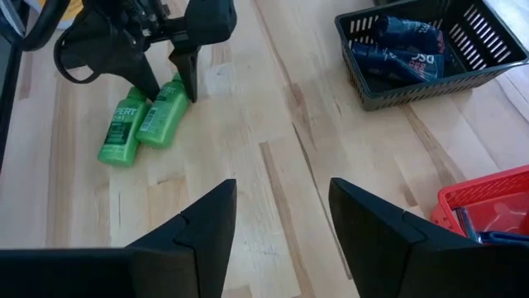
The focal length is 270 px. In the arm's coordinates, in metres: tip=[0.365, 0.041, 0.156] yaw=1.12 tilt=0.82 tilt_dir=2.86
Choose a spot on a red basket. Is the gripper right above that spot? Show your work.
Red basket: pixel (506, 183)
Going straight down, the gripper lands at: (306, 242)
Offset right in the image: about 0.167 m
Offset up in the image: about 0.039 m
Image right, in the arm's axes = (cos(yaw), sin(yaw)) = (cos(1.12), sin(1.12)) = (0.436, 0.900)
Image up, in the arm's axes = (-sin(yaw), cos(yaw)) = (-0.900, 0.436)
Move = offset right * image right + offset up * image up = 0.167 * (0.436, 0.900) + 0.039 * (-0.900, 0.436) = (0.038, 0.167) m
Goal = tip + move = (0.365, 0.041) + (0.038, 0.167) = (0.403, 0.208) m
Length of the move = sqrt(0.038^2 + 0.167^2) = 0.171 m
Lined up (within 0.02 m)? 0.171 >= 0.02, so no
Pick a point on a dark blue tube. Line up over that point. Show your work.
Dark blue tube: pixel (397, 65)
Going straight down, the gripper lands at: (306, 242)
Offset right in the image: about 0.111 m
Offset up in the image: about 0.175 m
Image right, in the arm's axes = (cos(yaw), sin(yaw)) = (cos(1.12), sin(1.12)) = (0.436, 0.900)
Image up, in the arm's axes = (-sin(yaw), cos(yaw)) = (-0.900, 0.436)
Move = offset right * image right + offset up * image up = 0.111 * (0.436, 0.900) + 0.175 * (-0.900, 0.436) = (-0.109, 0.176) m
Goal = tip + move = (0.365, 0.041) + (-0.109, 0.176) = (0.256, 0.217) m
Length of the move = sqrt((-0.109)^2 + 0.176^2) = 0.207 m
Already lined up (within 0.02 m)? 0.207 >= 0.02, so no
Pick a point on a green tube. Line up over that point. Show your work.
Green tube: pixel (116, 154)
Going straight down, the gripper lands at: (306, 242)
Offset right in the image: about -0.196 m
Offset up in the image: about 0.090 m
Image right, in the arm's axes = (cos(yaw), sin(yaw)) = (cos(1.12), sin(1.12)) = (0.436, 0.900)
Image up, in the arm's axes = (-sin(yaw), cos(yaw)) = (-0.900, 0.436)
Move = offset right * image right + offset up * image up = -0.196 * (0.436, 0.900) + 0.090 * (-0.900, 0.436) = (-0.166, -0.137) m
Goal = tip + move = (0.365, 0.041) + (-0.166, -0.137) = (0.199, -0.096) m
Length of the move = sqrt((-0.166)^2 + (-0.137)^2) = 0.215 m
Already lined up (within 0.02 m)? 0.215 >= 0.02, so no
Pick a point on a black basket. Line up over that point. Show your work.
Black basket: pixel (488, 50)
Going straight down, the gripper lands at: (306, 242)
Offset right in the image: about 0.202 m
Offset up in the image: about 0.182 m
Image right, in the arm's axes = (cos(yaw), sin(yaw)) = (cos(1.12), sin(1.12)) = (0.436, 0.900)
Image up, in the arm's axes = (-sin(yaw), cos(yaw)) = (-0.900, 0.436)
Move = offset right * image right + offset up * image up = 0.202 * (0.436, 0.900) + 0.182 * (-0.900, 0.436) = (-0.076, 0.261) m
Goal = tip + move = (0.365, 0.041) + (-0.076, 0.261) = (0.289, 0.302) m
Length of the move = sqrt((-0.076)^2 + 0.261^2) = 0.272 m
Already lined up (within 0.02 m)? 0.272 >= 0.02, so no
